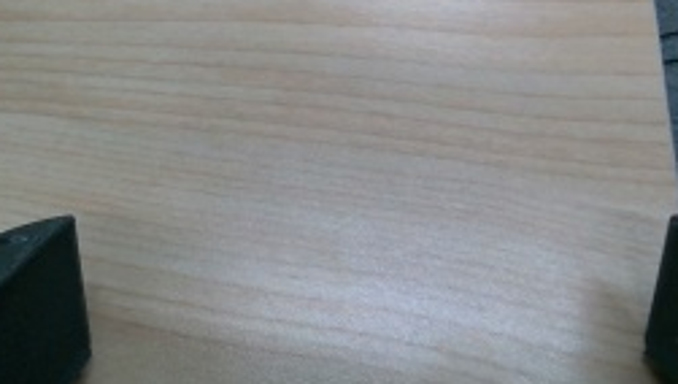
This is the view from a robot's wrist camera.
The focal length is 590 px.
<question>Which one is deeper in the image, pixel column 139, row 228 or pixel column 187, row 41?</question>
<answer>Pixel column 187, row 41</answer>
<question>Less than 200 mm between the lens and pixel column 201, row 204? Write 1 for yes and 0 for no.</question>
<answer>1</answer>
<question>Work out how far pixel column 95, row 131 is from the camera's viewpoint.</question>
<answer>115 mm</answer>
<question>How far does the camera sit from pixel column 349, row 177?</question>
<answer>112 mm</answer>
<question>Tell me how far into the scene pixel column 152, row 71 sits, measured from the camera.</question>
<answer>122 mm</answer>
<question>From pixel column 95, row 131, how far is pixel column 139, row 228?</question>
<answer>24 mm</answer>
